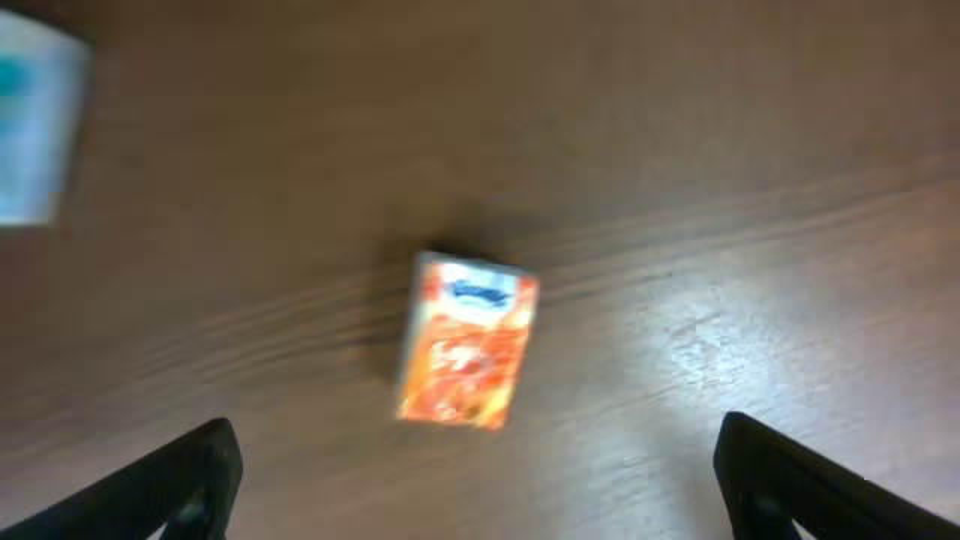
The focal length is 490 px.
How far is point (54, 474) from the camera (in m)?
0.207
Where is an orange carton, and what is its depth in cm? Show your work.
Location: (468, 344)
Edges: (453, 425), (479, 260)
Apparent size = √((479 − 453)² + (425 − 260)²) = 167 px
Real size ≈ 7.3 cm
Depth = focal length × real size ÷ apparent size = 490 × 7.3 ÷ 167 = 21.4 cm
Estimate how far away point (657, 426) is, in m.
0.276
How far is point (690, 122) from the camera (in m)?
0.246
